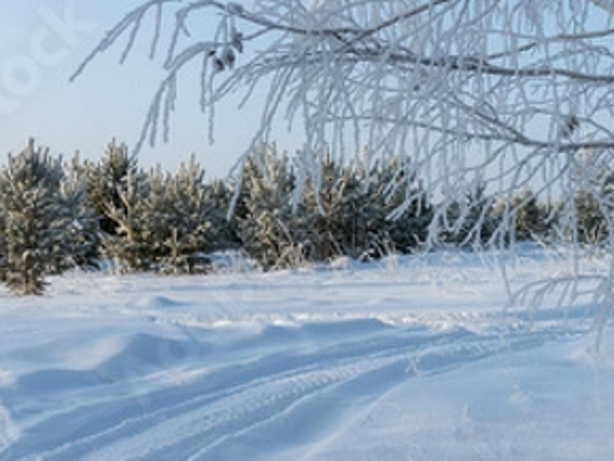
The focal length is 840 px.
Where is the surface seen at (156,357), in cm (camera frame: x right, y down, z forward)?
(-127, 107, 697)

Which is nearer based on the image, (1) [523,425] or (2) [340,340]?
(1) [523,425]

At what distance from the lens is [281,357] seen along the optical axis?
22.8ft

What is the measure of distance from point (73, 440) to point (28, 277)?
9418mm

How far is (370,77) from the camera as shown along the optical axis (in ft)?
8.15

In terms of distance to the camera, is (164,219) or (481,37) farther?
(164,219)

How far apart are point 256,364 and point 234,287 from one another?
6.61 meters

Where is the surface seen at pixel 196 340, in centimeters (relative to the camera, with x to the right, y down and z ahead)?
(-102, 102, 767)

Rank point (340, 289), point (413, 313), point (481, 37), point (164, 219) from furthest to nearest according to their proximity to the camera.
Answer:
point (164, 219) > point (340, 289) > point (413, 313) > point (481, 37)

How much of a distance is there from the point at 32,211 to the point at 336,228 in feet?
26.0

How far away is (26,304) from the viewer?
35.2 ft

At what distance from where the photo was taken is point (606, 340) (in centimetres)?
682

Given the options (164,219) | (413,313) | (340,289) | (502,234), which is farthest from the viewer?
(164,219)

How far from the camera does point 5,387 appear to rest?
5.70 meters

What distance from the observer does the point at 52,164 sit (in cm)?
1603

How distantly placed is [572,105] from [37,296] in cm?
1110

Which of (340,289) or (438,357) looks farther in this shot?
(340,289)

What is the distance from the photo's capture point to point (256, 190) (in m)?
17.8

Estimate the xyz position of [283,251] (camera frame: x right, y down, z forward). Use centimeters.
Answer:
(-50, 46, 1779)

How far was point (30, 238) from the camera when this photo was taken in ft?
45.2

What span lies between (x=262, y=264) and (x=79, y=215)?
4.37 metres

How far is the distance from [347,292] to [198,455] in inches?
327

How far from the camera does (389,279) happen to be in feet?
47.9
